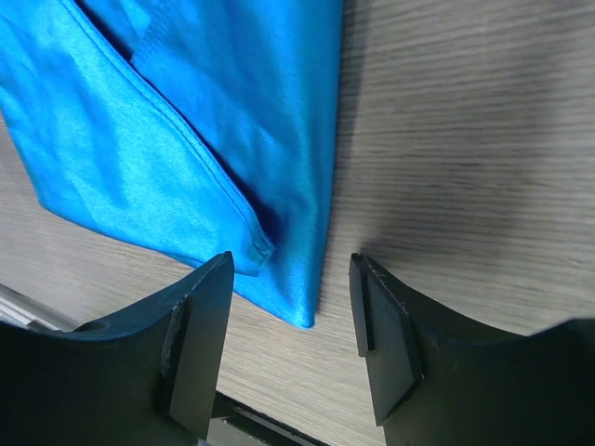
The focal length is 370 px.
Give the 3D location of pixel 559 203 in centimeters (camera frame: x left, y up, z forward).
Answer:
(-7.4, 0.5, 10.3)

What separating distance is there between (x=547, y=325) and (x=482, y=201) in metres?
0.05

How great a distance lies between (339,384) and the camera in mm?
197

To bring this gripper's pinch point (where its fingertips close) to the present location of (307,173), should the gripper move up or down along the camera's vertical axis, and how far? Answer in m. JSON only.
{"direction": "up", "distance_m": 0.036}

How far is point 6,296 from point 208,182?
0.56 metres

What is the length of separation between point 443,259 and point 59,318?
47.6 centimetres

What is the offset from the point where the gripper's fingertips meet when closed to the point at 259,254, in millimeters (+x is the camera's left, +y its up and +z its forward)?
(14, 4, 12)

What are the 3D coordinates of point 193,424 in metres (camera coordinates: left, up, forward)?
(0.029, -0.055, 0.098)

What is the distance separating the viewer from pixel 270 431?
0.28 m

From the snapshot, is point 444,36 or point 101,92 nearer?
point 444,36

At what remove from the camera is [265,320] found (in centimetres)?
20.8

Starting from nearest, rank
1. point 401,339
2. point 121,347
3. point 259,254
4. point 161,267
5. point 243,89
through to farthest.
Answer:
point 121,347 → point 401,339 → point 243,89 → point 259,254 → point 161,267

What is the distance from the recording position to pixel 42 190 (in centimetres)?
25.3

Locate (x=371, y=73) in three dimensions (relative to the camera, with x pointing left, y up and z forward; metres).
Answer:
(-0.023, 0.047, 0.115)

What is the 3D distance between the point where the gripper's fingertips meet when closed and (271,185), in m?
0.03

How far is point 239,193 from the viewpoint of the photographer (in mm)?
155

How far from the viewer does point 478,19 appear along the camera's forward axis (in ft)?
0.31

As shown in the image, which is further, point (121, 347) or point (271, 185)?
point (271, 185)

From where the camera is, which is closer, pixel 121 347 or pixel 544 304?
pixel 121 347

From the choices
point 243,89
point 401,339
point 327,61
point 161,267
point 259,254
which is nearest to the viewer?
point 401,339

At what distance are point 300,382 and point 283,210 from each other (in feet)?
0.40

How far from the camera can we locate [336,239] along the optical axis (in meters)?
0.15

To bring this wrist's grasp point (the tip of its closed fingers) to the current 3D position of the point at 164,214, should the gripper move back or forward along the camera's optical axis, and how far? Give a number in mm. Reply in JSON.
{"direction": "forward", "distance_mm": 40}

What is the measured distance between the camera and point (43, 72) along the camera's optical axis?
0.665 ft

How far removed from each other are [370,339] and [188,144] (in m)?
0.11

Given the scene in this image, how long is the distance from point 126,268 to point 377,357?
225 mm

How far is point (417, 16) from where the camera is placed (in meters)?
0.10
